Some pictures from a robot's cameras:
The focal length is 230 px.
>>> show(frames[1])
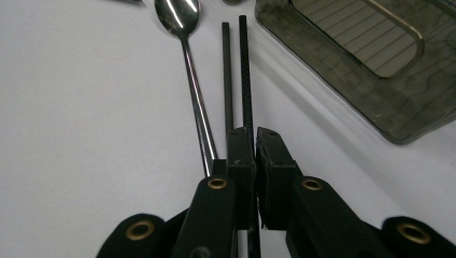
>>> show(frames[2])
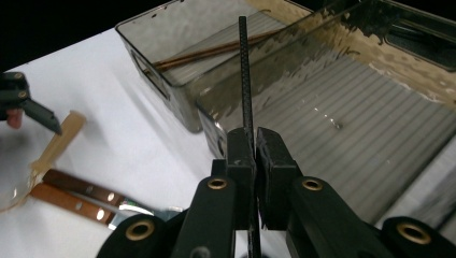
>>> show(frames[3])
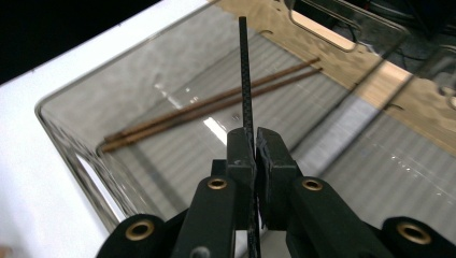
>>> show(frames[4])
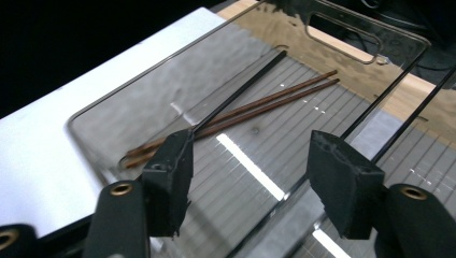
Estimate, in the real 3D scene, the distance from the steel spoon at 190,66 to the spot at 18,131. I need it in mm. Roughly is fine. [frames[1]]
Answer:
119 mm.
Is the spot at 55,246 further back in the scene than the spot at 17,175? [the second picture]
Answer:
Nope.
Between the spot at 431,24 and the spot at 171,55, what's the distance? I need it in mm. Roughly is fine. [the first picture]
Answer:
153 mm.
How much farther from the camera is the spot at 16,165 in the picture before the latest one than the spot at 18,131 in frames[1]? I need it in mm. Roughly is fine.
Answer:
84 mm.
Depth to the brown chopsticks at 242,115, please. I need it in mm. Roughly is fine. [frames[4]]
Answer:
255 mm.
